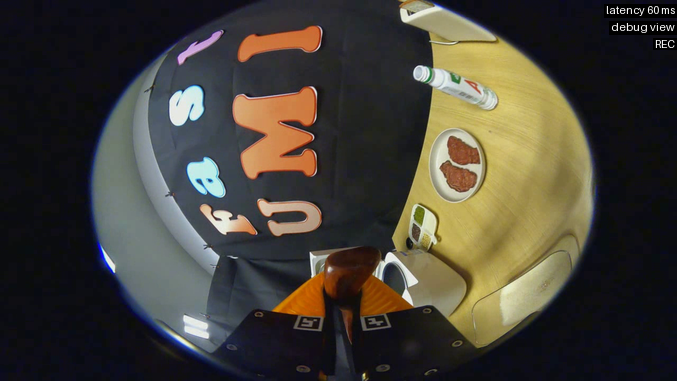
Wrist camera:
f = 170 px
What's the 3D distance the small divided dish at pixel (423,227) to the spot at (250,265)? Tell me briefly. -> Straight line: 122.4 centimeters.
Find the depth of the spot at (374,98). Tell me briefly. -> Close to 47.3 centimeters.
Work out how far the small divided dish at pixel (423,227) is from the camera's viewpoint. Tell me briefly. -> Roughly 55.1 centimeters from the viewpoint.
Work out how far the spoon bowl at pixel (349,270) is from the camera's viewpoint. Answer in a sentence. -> It's 8.2 centimeters away.
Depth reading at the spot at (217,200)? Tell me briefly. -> Roughly 70.9 centimeters from the viewpoint.
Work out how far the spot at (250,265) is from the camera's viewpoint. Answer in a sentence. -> It's about 107.3 centimeters away.
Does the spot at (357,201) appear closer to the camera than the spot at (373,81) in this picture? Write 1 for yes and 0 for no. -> 0
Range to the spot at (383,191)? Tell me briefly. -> Looks like 77.3 centimeters.
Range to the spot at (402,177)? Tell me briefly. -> 72.6 centimeters.
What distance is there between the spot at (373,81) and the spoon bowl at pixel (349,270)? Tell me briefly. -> Approximately 58.6 centimeters.
